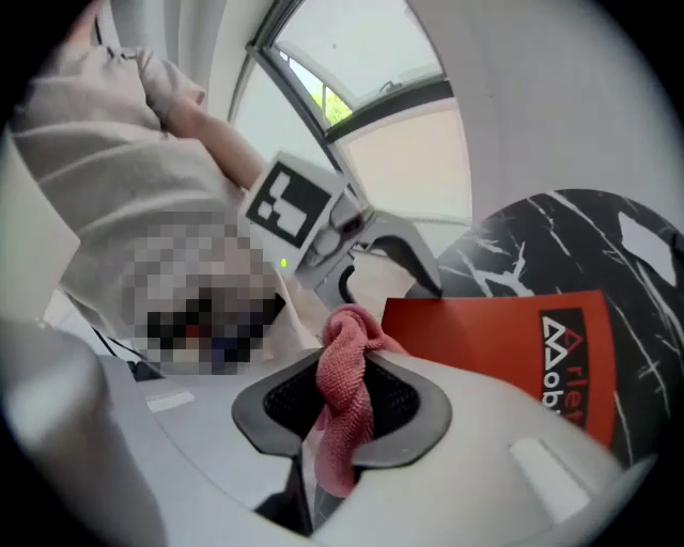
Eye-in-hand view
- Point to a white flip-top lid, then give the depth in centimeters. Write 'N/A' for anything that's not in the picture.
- N/A
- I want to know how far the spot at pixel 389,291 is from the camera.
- 113.3 cm
